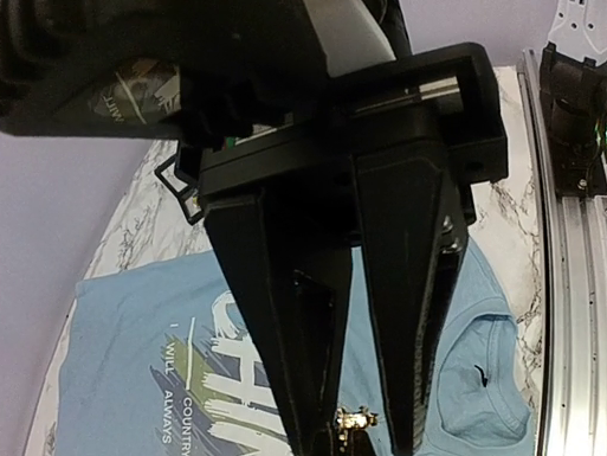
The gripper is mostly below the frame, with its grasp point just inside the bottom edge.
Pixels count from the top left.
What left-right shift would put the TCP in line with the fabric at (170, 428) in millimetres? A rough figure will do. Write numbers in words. left: two hundred four millimetres
